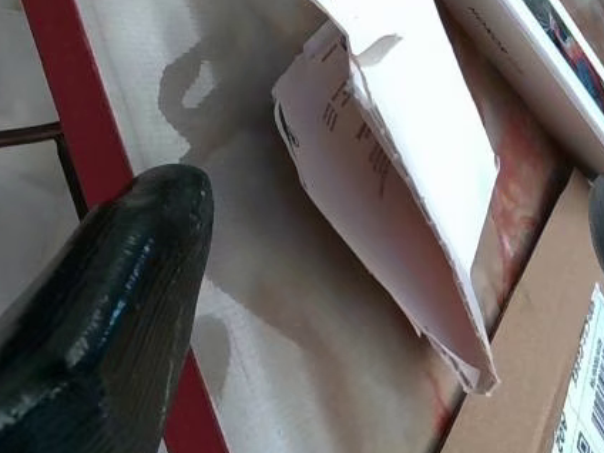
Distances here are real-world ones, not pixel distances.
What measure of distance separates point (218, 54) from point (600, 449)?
6.97 inches

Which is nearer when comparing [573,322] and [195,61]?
[195,61]

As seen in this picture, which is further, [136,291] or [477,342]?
[477,342]

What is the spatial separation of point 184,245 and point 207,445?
0.045 meters

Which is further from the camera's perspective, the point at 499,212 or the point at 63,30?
the point at 499,212

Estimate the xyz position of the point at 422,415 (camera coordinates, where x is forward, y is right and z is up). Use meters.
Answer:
(0.148, 0.031, -0.048)

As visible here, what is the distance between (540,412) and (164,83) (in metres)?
0.145

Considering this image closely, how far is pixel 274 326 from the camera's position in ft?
0.405

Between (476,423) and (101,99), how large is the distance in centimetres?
12.3

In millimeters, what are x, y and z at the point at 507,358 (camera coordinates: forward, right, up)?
(174, 62, -40)

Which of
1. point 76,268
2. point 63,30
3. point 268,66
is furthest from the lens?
point 268,66

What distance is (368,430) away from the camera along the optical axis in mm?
133

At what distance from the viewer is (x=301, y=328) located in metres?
0.129

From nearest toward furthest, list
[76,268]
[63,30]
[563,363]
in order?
1. [76,268]
2. [63,30]
3. [563,363]

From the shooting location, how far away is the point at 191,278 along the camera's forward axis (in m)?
0.085

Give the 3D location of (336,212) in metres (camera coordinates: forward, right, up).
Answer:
(0.131, 0.008, 0.003)

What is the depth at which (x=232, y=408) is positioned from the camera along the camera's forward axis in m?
0.110

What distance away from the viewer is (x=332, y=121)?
0.431 ft

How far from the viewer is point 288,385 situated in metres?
0.121

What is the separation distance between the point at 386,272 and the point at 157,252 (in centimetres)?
7.1

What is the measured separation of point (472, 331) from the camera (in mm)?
132

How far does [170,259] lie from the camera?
0.074 m
